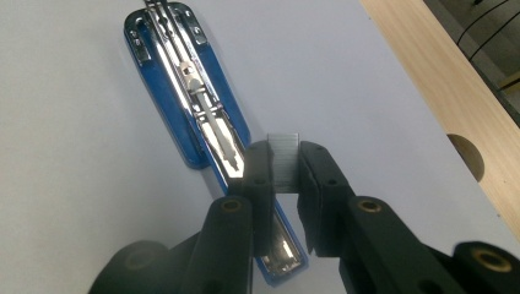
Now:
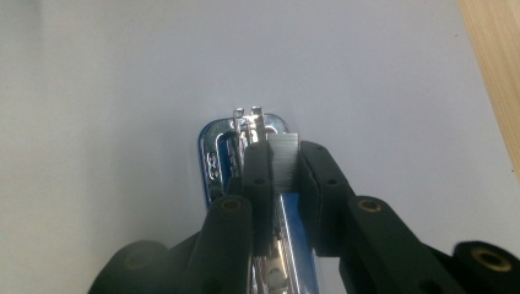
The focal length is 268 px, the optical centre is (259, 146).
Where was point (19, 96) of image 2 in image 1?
out of view
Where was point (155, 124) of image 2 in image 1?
[87, 32]
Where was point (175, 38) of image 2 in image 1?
out of view
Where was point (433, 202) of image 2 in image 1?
[320, 49]
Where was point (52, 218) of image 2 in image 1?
[11, 110]
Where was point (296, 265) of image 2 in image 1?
[212, 83]
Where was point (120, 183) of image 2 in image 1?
[67, 76]
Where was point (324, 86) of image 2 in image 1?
out of view
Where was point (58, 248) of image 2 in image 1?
[22, 129]
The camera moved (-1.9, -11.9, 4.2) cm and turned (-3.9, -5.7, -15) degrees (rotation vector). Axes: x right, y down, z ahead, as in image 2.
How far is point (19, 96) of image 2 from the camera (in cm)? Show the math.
Match in image 1: out of view, so can't triangulate
Estimated depth: about 16.4 cm
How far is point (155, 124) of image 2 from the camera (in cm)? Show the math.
Match in image 1: (87, 32)
Lens distortion: small
Without the rotation = (87, 32) rotated by (3.9, 5.7, 15) degrees = (153, -21)
Parallax in y = -21 - 124 = -145 px
Pixels from centre = -21 - 146 = -167 px
Depth = (focal length * move down - pixels from centre * move ahead) / parallax = (268 * (-11.9) - (-167) * 4.2) / (-145) = (-3189.2 - (-701.4)) / (-145) = -2487.8 / (-145) = 17.2 cm
